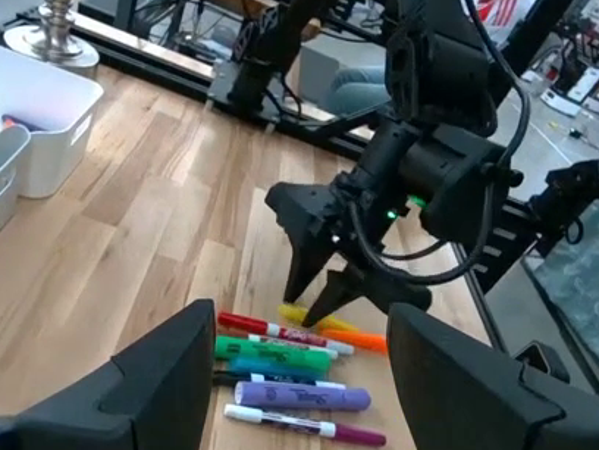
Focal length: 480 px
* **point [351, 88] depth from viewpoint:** 2.120 m.
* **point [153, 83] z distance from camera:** 0.773 m.
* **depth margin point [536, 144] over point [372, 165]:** 3.670 m.
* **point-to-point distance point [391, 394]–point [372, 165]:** 0.213 m.
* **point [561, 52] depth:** 4.860 m.
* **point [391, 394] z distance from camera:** 0.445 m.
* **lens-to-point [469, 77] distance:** 0.393 m.
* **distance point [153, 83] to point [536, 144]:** 3.996 m.
